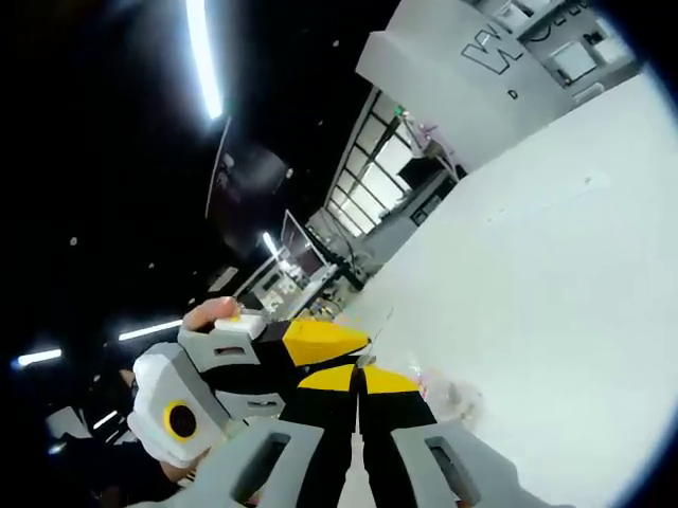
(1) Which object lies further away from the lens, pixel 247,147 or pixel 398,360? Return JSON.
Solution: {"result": "pixel 247,147"}
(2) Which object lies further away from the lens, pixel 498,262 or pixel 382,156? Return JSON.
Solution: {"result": "pixel 382,156"}
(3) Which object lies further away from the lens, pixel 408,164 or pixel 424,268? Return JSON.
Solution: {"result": "pixel 408,164"}
